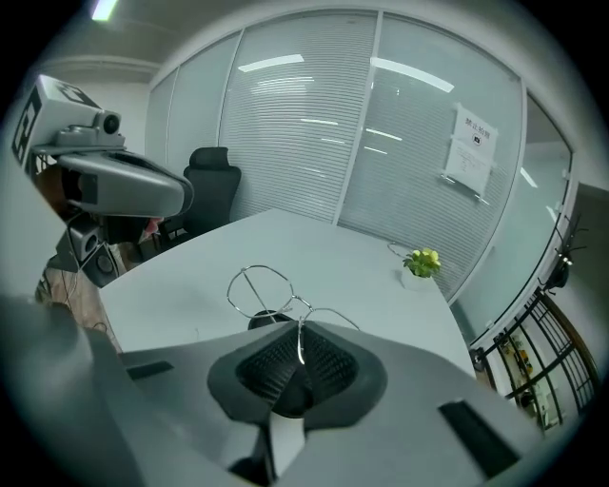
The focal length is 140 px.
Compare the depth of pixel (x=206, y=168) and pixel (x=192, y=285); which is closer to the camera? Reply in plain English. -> In the comparison between pixel (x=206, y=168) and pixel (x=192, y=285), the closer to the camera is pixel (x=192, y=285).
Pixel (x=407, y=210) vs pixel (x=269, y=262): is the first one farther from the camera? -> yes
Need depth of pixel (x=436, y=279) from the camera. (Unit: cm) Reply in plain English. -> The camera sees pixel (x=436, y=279) at a depth of 78.3 cm.
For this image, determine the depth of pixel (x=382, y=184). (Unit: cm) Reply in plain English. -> Pixel (x=382, y=184) sits 72.4 cm from the camera.
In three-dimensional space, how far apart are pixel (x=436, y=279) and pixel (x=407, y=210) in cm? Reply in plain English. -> Straight-line distance, pixel (x=436, y=279) to pixel (x=407, y=210): 54.4 cm.
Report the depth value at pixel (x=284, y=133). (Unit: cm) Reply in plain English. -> Pixel (x=284, y=133) lies at roughly 76.4 cm from the camera.
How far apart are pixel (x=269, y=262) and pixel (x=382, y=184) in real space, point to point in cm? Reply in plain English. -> A string stretched from pixel (x=269, y=262) to pixel (x=382, y=184) would measure 74.4 cm.
